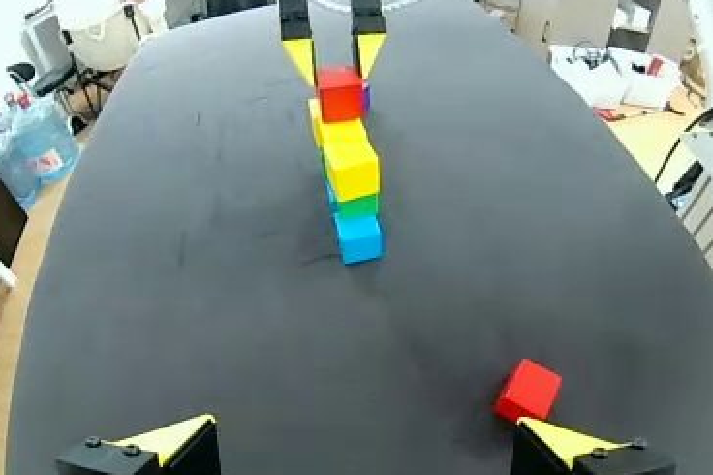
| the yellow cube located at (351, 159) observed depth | 0.259 meters |
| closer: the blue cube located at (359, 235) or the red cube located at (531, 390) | The red cube |
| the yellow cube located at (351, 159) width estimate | 0.033 meters |
